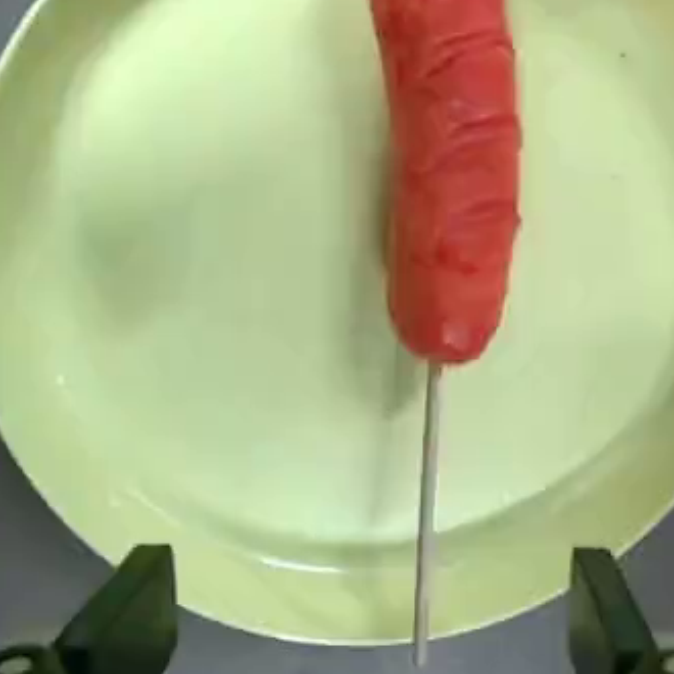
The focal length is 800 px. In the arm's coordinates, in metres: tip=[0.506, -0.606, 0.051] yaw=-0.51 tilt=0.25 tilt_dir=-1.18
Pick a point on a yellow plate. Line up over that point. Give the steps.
Yellow plate: at (170, 229)
Going straight down, the gripper lands at: (350, 465)
Gap right in the image ~ -0.040 m
Gap up in the image ~ 0.063 m
Image right, in the arm's axes = (cos(yaw), sin(yaw)) = (cos(-0.51), sin(-0.51)) = (0.873, -0.488)
Image up, in the arm's axes = (-sin(yaw), cos(yaw)) = (0.488, 0.873)
Move = gap right * image right + gap up * image up = -0.040 * (0.873, -0.488) + 0.063 * (0.488, 0.873) = (-0.004, 0.075) m
Target = tip + move = (0.506, -0.606) + (-0.004, 0.075) = (0.502, -0.531) m
Length of the move = sqrt((-0.004)**2 + 0.075**2) = 0.075 m
Lined up before the move (within 0.02 m)? 0.075 >= 0.02, so no
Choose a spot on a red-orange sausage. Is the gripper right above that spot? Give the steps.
Red-orange sausage: at (448, 209)
Going straight down, the gripper lands at: (350, 465)
Gap right in the image ~ 0.020 m
Gap up in the image ~ 0.069 m
Image right, in the arm's axes = (cos(yaw), sin(yaw)) = (cos(-0.51), sin(-0.51)) = (0.873, -0.488)
Image up, in the arm's axes = (-sin(yaw), cos(yaw)) = (0.488, 0.873)
Move = gap right * image right + gap up * image up = 0.020 * (0.873, -0.488) + 0.069 * (0.488, 0.873) = (0.051, 0.050) m
Target = tip + move = (0.506, -0.606) + (0.051, 0.050) = (0.557, -0.556) m
Length of the move = sqrt(0.051**2 + 0.050**2) = 0.071 m
Lined up (within 0.02 m)? 0.071 >= 0.02, so no
